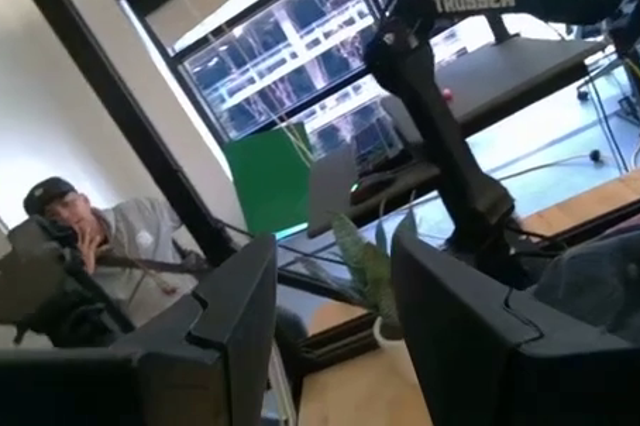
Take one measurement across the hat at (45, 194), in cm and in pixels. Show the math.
True size ≈ 14.5 cm
Edge pixels: (26, 209), (64, 181)
Size in pixels = sqrt((64 - 26)^2 + (209 - 181)^2) = 47 px
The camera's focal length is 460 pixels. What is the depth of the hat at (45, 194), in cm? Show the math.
Distance from the camera = focal length * true size / size in pixels = 460 * 14.5 / 47 = 141.9 cm
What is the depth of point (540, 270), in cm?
66.2
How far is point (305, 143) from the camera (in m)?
3.513
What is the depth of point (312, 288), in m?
0.708
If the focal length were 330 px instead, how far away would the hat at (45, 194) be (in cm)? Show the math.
Distance from the camera = focal length * true size / size in pixels = 330 * 14.5 / 47 = 101.8 cm
